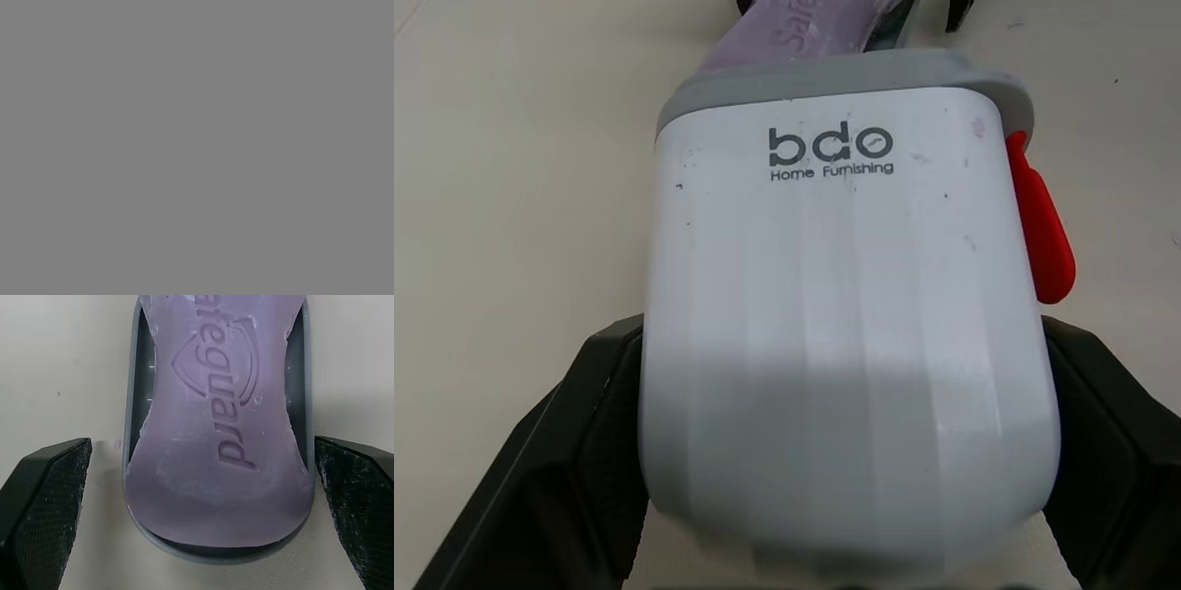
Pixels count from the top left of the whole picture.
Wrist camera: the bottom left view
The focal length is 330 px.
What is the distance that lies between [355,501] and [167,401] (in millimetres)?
51

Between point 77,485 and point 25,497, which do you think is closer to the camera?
point 25,497

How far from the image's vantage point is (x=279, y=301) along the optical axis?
0.291 feet

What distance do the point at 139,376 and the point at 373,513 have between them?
0.07 metres

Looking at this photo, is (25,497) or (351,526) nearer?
(25,497)

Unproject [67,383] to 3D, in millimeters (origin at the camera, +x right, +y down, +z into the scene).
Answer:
(-49, -22, 121)

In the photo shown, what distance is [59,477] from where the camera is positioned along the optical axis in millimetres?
75

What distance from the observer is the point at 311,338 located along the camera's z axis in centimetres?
11.7

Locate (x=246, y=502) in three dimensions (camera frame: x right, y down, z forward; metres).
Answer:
(0.011, 0.014, 0.077)

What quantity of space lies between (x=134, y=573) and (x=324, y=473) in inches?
2.57

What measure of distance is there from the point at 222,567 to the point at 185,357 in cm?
6.6

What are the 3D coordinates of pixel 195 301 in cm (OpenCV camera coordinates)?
(0.0, -3.6, 8.2)

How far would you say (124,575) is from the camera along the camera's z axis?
104 millimetres

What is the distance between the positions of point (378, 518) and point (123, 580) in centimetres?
7.4

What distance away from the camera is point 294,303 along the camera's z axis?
0.10m

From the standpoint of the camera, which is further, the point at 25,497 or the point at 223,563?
the point at 223,563

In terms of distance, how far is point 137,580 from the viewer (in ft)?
0.34

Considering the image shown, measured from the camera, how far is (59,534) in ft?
0.25

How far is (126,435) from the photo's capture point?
0.332ft

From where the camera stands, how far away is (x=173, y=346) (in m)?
0.08

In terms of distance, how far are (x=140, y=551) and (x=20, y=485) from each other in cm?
5.2
